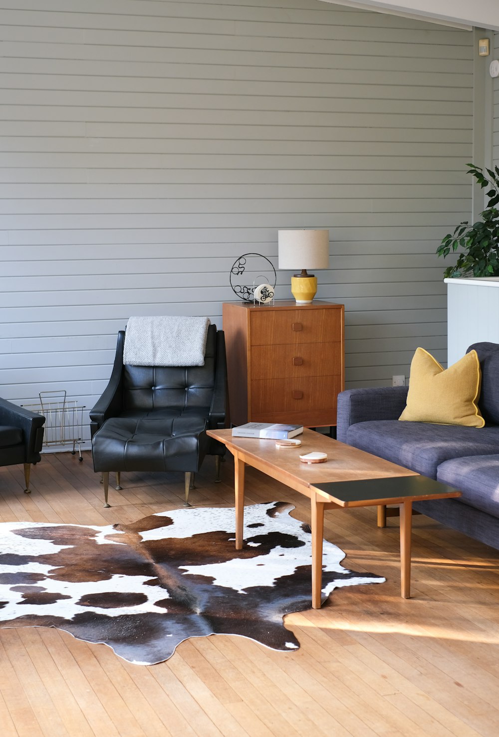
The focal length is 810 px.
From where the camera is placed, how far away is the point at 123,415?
5242mm

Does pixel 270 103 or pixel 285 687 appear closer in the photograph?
pixel 285 687

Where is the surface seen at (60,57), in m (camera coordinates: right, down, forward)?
(-1.29, -2.13, 5.51)

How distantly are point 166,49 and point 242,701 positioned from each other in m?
4.66

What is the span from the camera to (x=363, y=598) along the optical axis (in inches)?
126

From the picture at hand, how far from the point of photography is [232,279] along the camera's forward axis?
604 centimetres

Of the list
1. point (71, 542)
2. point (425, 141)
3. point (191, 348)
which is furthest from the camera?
point (425, 141)

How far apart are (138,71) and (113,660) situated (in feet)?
14.1

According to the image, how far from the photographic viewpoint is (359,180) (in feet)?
20.6

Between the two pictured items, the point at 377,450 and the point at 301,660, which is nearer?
the point at 301,660

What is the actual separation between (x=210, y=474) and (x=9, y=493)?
125cm

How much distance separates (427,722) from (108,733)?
3.00 ft

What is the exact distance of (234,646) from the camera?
2807 mm

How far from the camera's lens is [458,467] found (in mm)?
3502

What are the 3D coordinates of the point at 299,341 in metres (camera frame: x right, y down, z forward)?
(0.35, -0.19, 5.59)

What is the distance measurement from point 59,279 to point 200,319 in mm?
1095

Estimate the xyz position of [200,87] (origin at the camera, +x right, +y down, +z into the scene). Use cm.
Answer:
(-35, -203, 581)

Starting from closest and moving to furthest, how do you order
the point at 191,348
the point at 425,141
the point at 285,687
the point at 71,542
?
the point at 285,687, the point at 71,542, the point at 191,348, the point at 425,141

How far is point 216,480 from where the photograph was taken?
504 centimetres

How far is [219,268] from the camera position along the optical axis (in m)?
6.01

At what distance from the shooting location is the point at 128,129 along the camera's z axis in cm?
570

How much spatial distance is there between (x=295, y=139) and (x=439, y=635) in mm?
4188

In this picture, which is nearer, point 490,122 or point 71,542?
point 71,542
